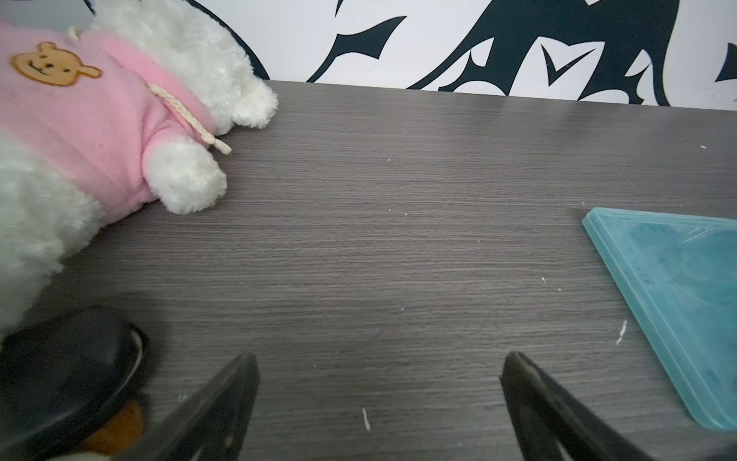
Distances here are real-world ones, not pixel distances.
**From the spot at x=237, y=170, how far is the spot at x=256, y=96? Round it.**
about 0.09m

**From where the camera is, is the spot at x=392, y=36 the more distant one compared to the spot at x=653, y=442?**
yep

**Work out how far the spot at x=602, y=410 is from the spot at x=653, y=442. Round it.**
about 0.03m

